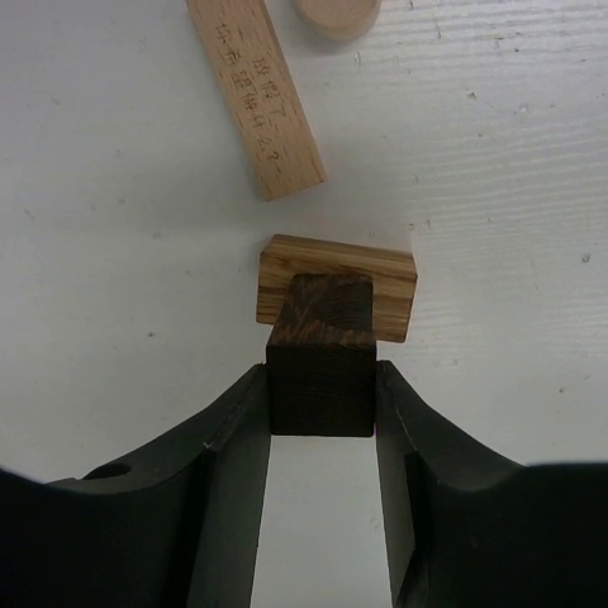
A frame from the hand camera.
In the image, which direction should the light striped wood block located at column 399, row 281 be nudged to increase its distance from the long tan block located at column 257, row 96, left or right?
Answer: right
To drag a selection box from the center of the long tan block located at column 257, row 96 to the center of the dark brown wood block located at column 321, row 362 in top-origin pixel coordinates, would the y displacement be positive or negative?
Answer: positive
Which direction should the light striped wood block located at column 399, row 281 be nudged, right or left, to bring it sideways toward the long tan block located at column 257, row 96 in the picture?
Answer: left
